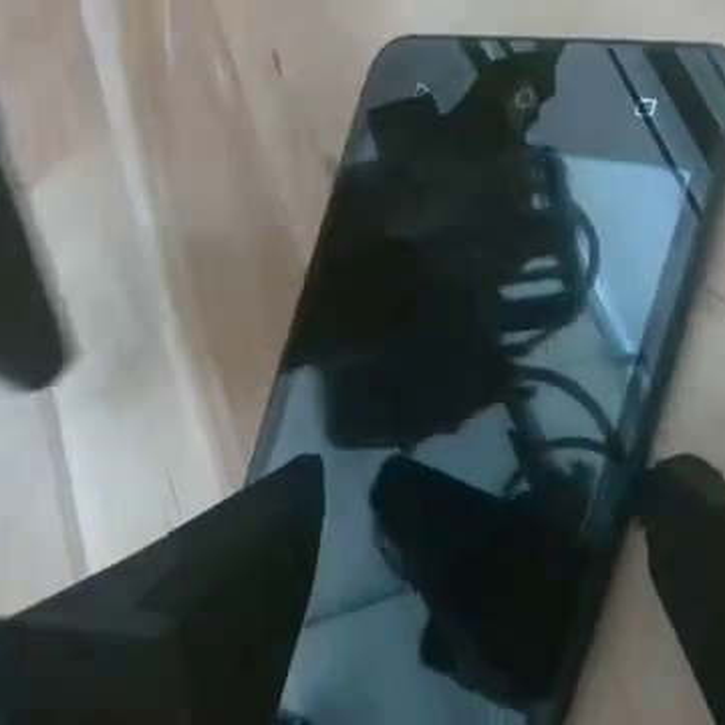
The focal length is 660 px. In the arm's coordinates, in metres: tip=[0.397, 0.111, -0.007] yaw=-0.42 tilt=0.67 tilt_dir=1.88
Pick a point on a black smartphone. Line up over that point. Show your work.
Black smartphone: pixel (508, 363)
Going straight down, the gripper lands at: (483, 476)
Error right in the image ≈ 0.007 m
Error up in the image ≈ 0.017 m
Image right, in the arm's axes = (cos(yaw), sin(yaw)) = (cos(-0.42), sin(-0.42)) = (0.913, -0.408)
Image up, in the arm's axes = (-sin(yaw), cos(yaw)) = (0.408, 0.913)
Move = error right · image right + error up · image up = 0.007 · (0.913, -0.408) + 0.017 · (0.408, 0.913) = (0.013, 0.013) m
Target = tip + move = (0.397, 0.111) + (0.013, 0.013) = (0.410, 0.124) m
Length of the move = √(0.013² + 0.013²) = 0.018 m
Lined up to begin with (within 0.02 m)? 0.018 < 0.02, so yes
